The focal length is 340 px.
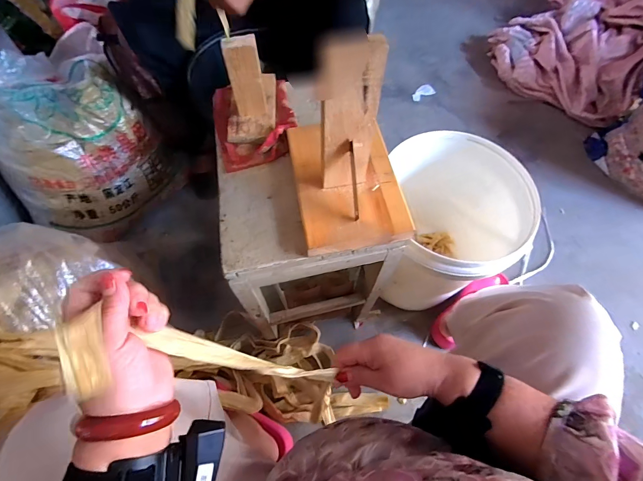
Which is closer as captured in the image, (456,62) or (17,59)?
(17,59)

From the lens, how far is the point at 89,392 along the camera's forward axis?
224mm

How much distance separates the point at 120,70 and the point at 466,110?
1.034m

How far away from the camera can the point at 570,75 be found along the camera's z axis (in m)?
1.187

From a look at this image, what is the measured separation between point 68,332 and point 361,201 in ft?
1.094

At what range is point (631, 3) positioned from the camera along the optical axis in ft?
3.812

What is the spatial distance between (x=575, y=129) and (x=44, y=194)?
1.589 m

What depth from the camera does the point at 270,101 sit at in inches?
22.11

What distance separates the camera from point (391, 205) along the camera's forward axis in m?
0.446

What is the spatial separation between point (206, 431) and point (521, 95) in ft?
4.659

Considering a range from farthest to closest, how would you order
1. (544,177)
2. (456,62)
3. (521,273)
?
(456,62) > (544,177) > (521,273)

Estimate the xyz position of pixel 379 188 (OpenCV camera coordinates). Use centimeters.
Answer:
(7.9, -7.1, 45.9)

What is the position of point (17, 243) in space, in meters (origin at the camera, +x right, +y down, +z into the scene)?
(-0.498, 0.005, 0.549)

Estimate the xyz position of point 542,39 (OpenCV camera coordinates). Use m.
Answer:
(0.811, -0.738, 1.231)

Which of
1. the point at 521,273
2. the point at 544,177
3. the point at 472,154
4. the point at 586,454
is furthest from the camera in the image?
the point at 544,177

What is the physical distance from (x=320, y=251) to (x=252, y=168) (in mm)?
184

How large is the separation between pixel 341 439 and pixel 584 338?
0.294 meters

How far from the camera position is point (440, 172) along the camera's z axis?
0.814 metres

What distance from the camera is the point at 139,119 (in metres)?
0.835

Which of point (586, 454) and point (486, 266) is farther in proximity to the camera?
point (486, 266)

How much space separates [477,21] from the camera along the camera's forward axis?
1.521 meters

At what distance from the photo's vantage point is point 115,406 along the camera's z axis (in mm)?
237

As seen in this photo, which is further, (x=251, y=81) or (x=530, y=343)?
(x=251, y=81)
